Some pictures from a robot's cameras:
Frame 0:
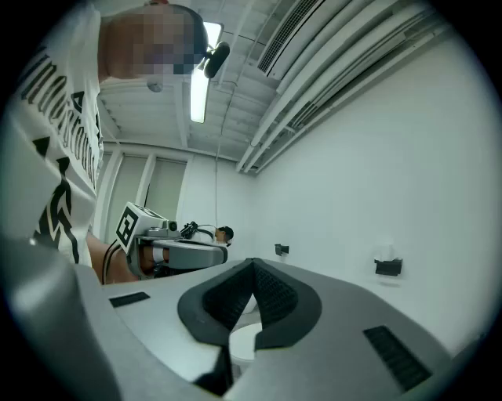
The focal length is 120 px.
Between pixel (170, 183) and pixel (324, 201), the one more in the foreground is pixel (324, 201).
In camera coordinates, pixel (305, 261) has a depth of 1.1 m.
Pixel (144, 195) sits 1.9 m from the camera.
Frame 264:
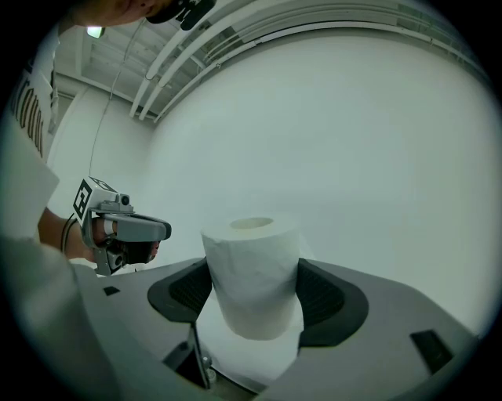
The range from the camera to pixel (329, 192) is 0.3 m.
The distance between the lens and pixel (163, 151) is 1.0 m.
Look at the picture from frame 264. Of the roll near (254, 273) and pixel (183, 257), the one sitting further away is pixel (183, 257).
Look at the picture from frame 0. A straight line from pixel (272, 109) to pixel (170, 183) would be 2.4 m long.
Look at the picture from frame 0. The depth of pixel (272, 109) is 1.1 m.
